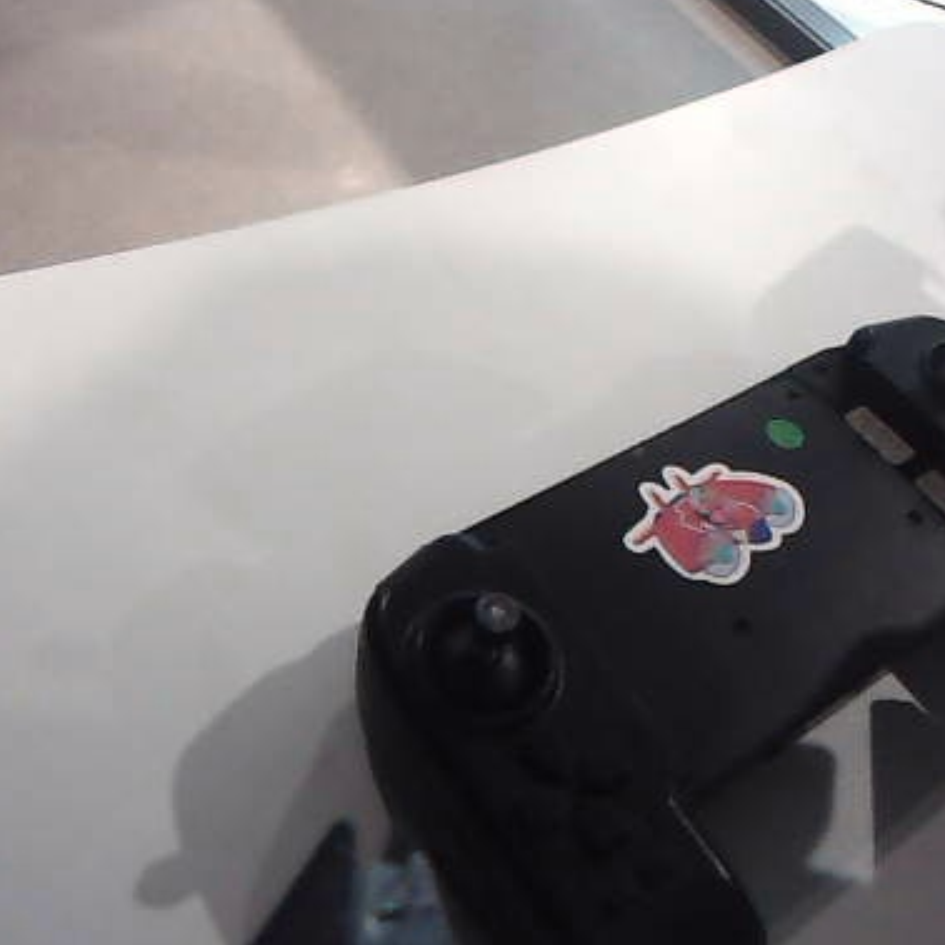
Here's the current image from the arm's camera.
The true width of the red cartoon sticker is 3.6 centimetres.
The red cartoon sticker sits 28.4 centimetres from the camera.
